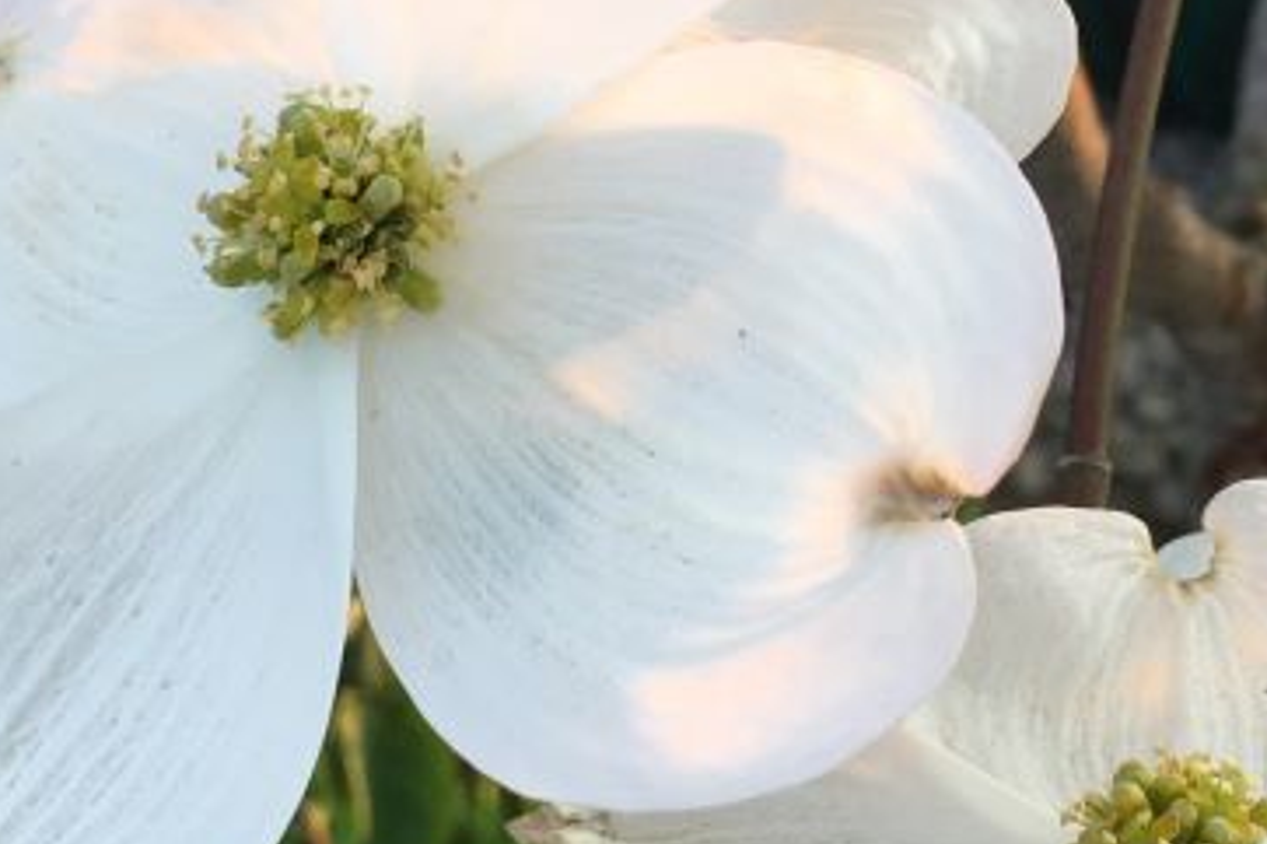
[request] Planning a pinch grasp on the overlapping white petal at (705, 429): how wide is it?
[reply] 4.5 cm
[request] Can the hand, opened 3 cm, get around the flower center cluster at (330, 215)?
[reply] yes
[request] Looking at this photo, what's the depth of the overlapping white petal at (705, 429)?
[reply] 24.2 cm
